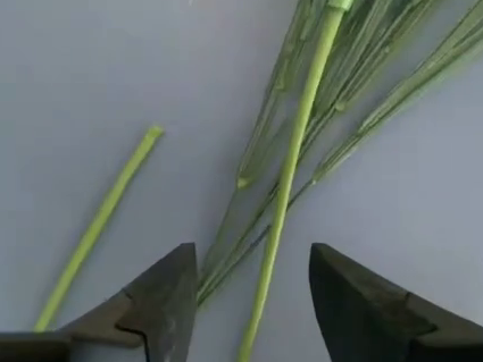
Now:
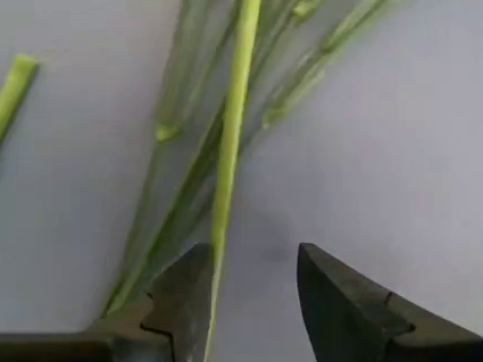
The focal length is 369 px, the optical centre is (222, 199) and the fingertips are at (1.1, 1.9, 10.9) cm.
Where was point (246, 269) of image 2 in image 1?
[289, 282]
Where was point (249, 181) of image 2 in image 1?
[298, 222]
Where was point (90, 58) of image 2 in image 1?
[197, 131]
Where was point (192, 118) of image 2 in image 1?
[260, 177]
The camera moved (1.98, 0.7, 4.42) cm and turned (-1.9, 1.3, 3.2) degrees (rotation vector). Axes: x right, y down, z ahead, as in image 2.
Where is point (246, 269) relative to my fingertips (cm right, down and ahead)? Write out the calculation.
Match in image 1: (289, 282)
Lens distortion: small
Corrected for the turn = (289, 282) rotated by (1.9, -1.3, -3.2) degrees = (284, 265)
Parallax in x = 284 − 246 = 38 px
Pixels from centre = 284 − 222 = 62 px
Depth = (focal length × move right − pixels from centre × move ahead) / parallax = (369 × 1.98 − 62 × 4.42) / 38 = (730.62 − 274.04) / 38 = 456.58 / 38 = 12.0 cm
Right of the camera = (x − centre x) × depth / focal length = (246 − 222) × 12.0 / 369 = 0.8 cm
Down from the camera = (y − centre y) × depth / focal length = (269 − 199) × 12.0 / 369 = 2.3 cm
From the fingertips = (right, down, depth) − fingertips = (0.8, 2.3, 12.0) − (1.1, 1.9, 10.9) = (-0.3, 0.4, 1.1) cm
Between the fingers? maybe
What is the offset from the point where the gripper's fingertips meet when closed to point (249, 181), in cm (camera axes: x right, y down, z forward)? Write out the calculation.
Match in image 1: (298, 222)
Lens distortion: small
Corrected for the turn = (298, 222) rotated by (1.9, -1.3, -3.2) degrees = (290, 206)
Parallax in x = 290 − 249 = 41 px
Pixels from centre = 290 − 222 = 68 px
Depth = (focal length × move right − pixels from centre × move ahead) / parallax = (369 × 1.98 − 68 × 4.42) / 41 = (730.62 − 300.56) / 41 = 430.06 / 41 = 10.5 cm
Right of the camera = (x − centre x) × depth / focal length = (249 − 222) × 10.5 / 369 = 0.8 cm
Down from the camera = (y − centre y) × depth / focal length = (181 − 199) × 10.5 / 369 = -0.5 cm
From the fingertips = (right, down, depth) − fingertips = (0.8, -0.5, 10.5) − (1.1, 1.9, 10.9) = (-0.3, -2.4, -0.4) cm
Between the fingers? no
